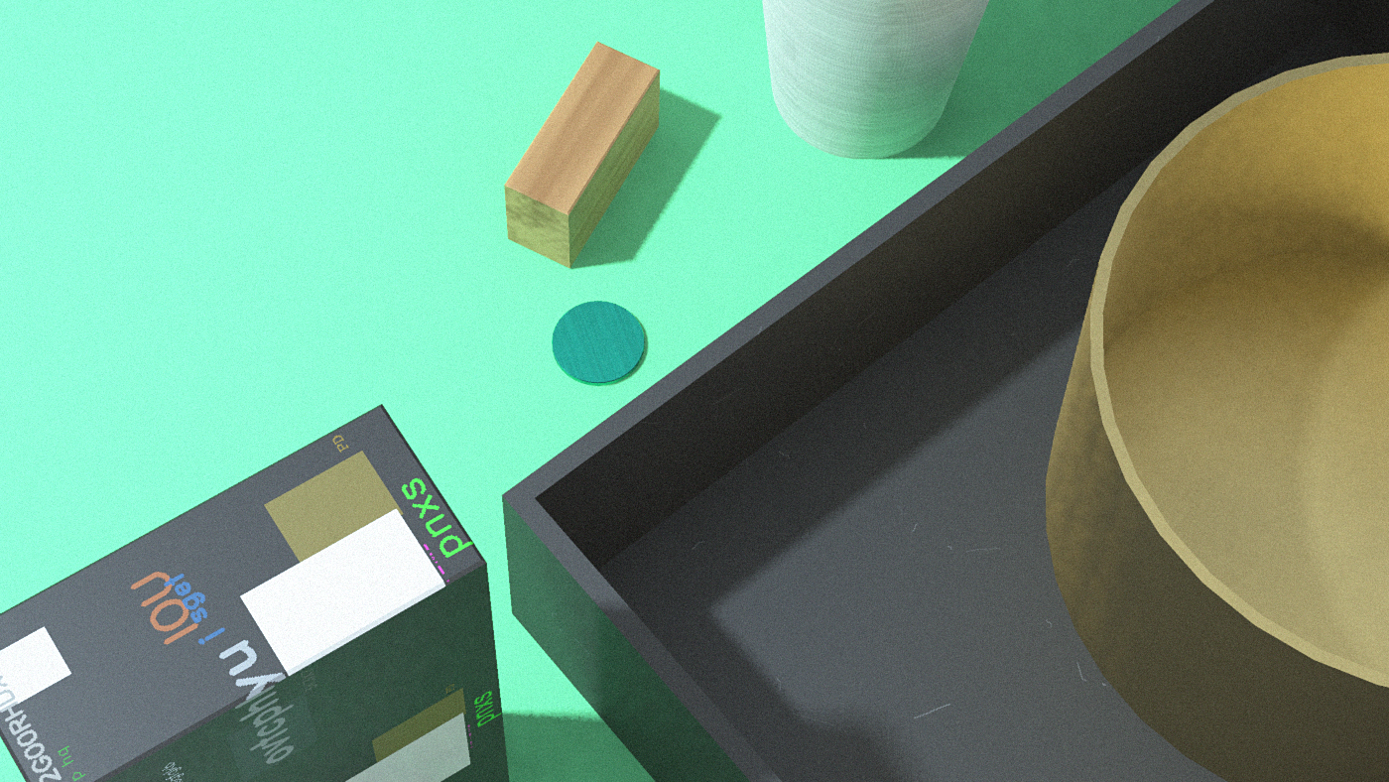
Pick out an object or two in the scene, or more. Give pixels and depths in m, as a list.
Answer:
- coin (597,342): 0.768 m

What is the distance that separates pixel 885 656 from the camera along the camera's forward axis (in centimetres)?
72.9

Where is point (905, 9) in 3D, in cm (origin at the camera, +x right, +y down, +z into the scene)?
(5.3, -9.6, 71.4)

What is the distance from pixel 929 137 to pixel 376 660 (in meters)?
0.303

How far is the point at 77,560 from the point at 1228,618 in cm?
29.7

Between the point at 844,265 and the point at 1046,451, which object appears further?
the point at 1046,451

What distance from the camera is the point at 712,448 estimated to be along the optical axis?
72.8cm

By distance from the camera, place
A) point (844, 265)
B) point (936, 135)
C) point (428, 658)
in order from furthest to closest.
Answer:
1. point (936, 135)
2. point (844, 265)
3. point (428, 658)

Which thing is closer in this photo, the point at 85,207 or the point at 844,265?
the point at 844,265

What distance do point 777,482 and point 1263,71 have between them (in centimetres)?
19.1

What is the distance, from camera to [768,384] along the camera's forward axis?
721mm

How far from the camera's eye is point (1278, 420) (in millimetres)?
758

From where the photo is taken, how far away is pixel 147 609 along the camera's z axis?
21.34 inches

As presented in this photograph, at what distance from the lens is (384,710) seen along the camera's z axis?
0.582 m

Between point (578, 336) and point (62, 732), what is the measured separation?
26.5 cm

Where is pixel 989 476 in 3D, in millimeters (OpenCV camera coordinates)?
(78, 23, 753)

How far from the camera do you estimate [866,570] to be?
29.13 inches

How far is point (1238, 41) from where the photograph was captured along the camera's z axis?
0.774 meters
